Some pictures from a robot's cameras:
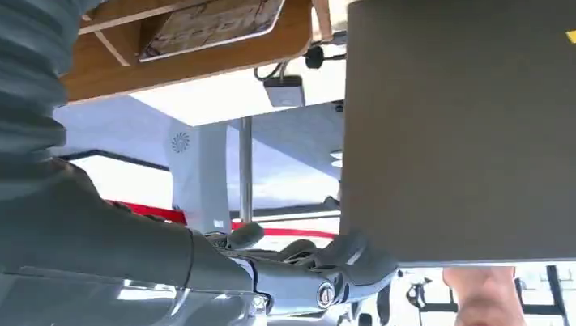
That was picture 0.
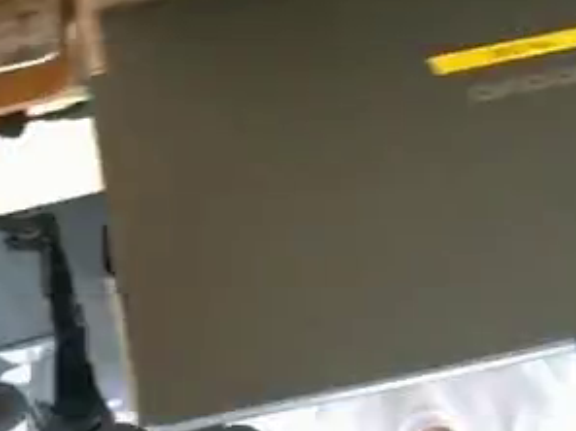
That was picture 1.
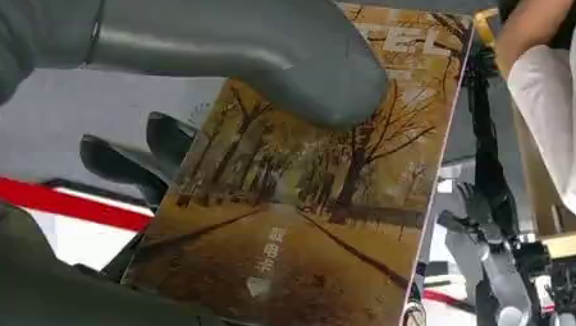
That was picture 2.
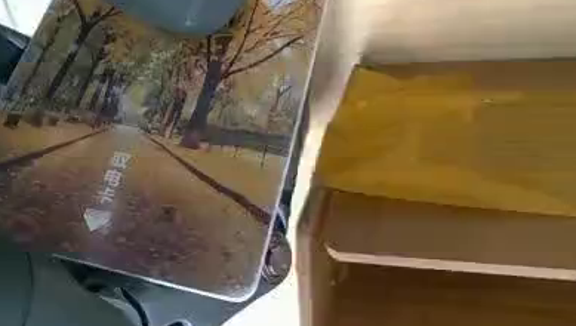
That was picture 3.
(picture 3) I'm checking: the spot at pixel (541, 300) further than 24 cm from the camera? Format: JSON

{"value": false}

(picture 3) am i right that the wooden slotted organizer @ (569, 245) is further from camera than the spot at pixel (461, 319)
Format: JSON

{"value": false}

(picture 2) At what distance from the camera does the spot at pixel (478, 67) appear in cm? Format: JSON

{"value_cm": 212.9}

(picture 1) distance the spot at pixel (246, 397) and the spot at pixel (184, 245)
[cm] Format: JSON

{"value_cm": 6.8}

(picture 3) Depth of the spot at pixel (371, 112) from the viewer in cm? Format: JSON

{"value_cm": 18.1}

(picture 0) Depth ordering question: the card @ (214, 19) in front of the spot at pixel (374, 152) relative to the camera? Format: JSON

{"value": true}

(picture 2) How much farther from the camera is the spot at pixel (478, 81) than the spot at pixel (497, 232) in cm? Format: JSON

{"value_cm": 41.3}

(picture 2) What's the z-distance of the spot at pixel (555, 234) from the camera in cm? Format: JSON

{"value_cm": 218.0}

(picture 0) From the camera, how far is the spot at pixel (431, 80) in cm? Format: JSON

{"value_cm": 22.5}

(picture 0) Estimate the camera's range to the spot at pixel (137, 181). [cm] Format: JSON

{"value_cm": 374.7}

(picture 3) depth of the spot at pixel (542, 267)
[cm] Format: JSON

{"value_cm": 14.0}

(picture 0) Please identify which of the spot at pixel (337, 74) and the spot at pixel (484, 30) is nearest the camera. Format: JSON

{"value": "spot at pixel (484, 30)"}

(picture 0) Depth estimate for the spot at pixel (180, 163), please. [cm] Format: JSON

{"value_cm": 149.8}

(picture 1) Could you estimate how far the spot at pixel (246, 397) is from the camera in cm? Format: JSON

{"value_cm": 25.1}

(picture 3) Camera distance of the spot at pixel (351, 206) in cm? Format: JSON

{"value_cm": 16.6}

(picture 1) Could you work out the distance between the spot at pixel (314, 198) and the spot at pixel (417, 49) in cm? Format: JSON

{"value_cm": 10.0}

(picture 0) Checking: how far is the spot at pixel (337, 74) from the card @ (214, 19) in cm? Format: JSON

{"value_cm": 33.5}

